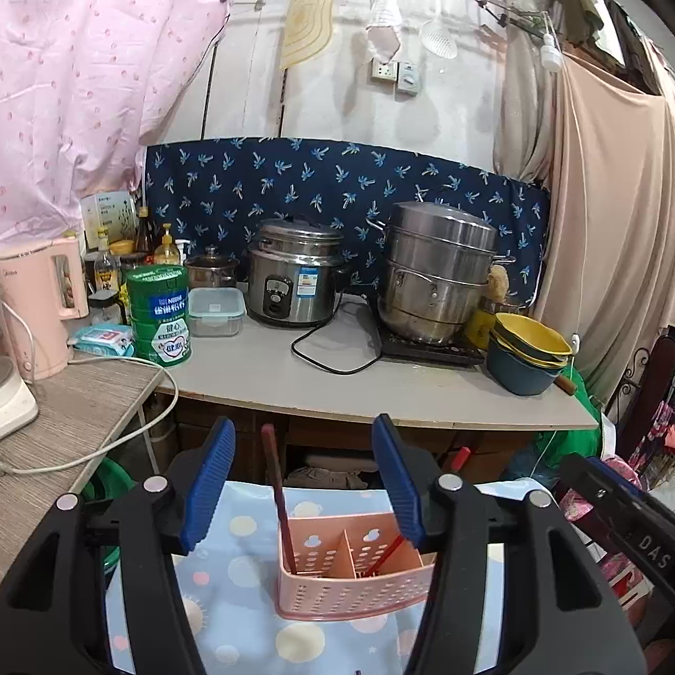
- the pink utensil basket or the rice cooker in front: the pink utensil basket
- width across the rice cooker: 25.7 centimetres
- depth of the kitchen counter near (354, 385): 63.4 centimetres
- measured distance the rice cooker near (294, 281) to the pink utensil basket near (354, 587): 66.0 centimetres
